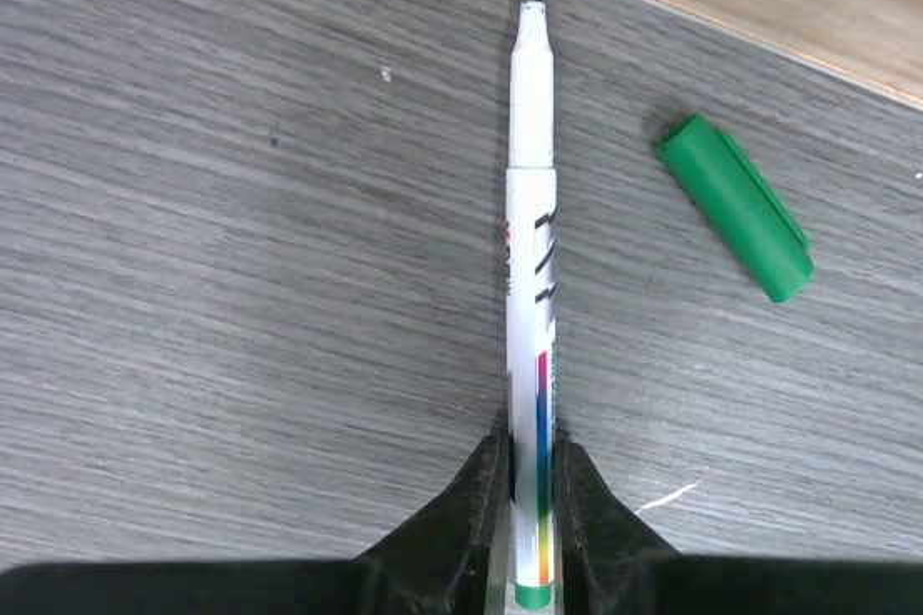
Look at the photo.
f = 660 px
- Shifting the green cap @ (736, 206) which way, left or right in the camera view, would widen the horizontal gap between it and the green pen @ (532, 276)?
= right
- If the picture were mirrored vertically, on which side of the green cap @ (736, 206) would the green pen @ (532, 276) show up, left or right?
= left
